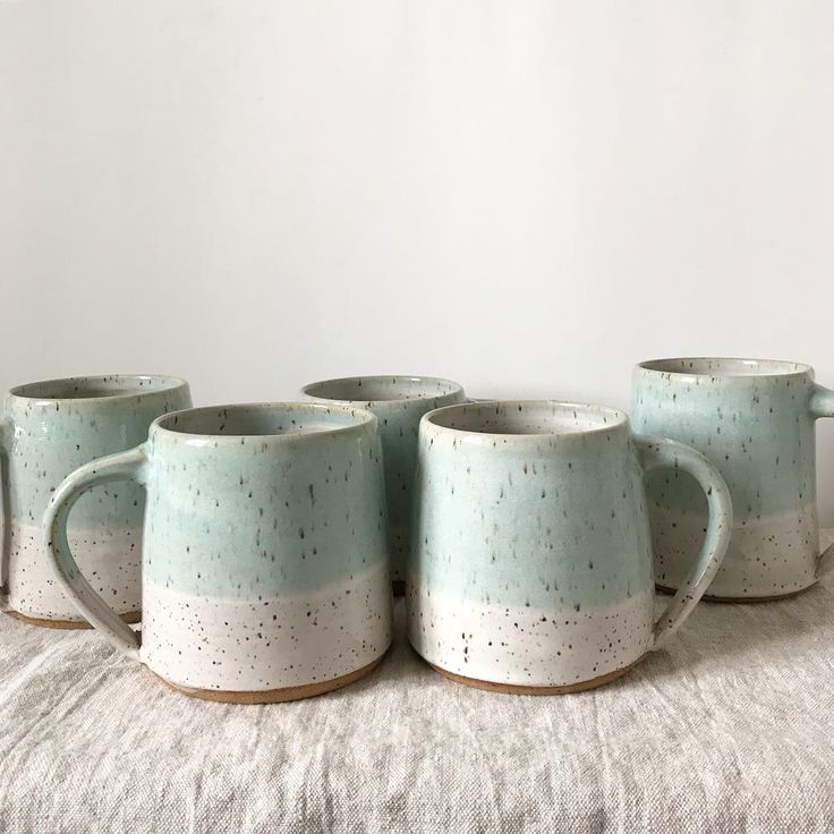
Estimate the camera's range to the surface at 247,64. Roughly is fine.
Approx. 68 cm.
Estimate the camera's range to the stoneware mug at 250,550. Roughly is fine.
Approx. 49 cm.
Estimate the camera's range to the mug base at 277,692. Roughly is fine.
Approx. 50 cm.
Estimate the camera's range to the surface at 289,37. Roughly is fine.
Approx. 68 cm.
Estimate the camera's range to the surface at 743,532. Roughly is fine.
Approx. 58 cm.
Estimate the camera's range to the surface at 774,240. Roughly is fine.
Approx. 69 cm.
